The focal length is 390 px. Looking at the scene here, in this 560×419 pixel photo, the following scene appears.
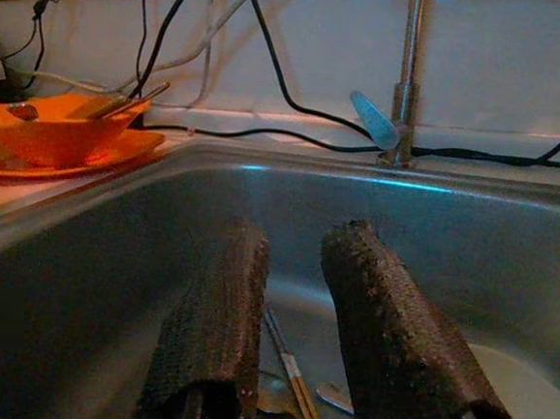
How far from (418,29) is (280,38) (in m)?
0.176

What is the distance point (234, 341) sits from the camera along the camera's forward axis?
2.39 inches

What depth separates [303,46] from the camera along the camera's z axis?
48.5 cm

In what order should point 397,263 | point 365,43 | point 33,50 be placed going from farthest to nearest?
point 33,50, point 365,43, point 397,263

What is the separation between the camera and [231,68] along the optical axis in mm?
534

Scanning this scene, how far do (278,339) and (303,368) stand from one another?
0.150ft

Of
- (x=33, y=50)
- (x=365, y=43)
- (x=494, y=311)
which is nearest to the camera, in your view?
(x=494, y=311)

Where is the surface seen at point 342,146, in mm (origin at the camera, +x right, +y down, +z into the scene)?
(79, -81, 493)

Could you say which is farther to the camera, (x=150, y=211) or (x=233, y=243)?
(x=150, y=211)

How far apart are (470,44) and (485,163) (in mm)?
132

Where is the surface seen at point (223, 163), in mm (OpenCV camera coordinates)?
(-68, -56, 461)

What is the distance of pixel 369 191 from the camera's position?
1.359ft

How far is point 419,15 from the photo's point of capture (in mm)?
385

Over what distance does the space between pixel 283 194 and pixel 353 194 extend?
0.268 ft

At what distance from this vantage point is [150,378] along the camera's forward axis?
2.39 inches

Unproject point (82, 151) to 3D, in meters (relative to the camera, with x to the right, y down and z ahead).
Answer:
(-0.222, -0.066, 0.427)

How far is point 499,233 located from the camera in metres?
0.370

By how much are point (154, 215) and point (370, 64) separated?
0.309m

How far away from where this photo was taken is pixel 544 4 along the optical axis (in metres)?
0.384

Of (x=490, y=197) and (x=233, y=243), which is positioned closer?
(x=233, y=243)

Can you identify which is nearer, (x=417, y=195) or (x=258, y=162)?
(x=417, y=195)

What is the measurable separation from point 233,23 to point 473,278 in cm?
42.4

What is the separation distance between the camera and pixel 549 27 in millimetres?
390
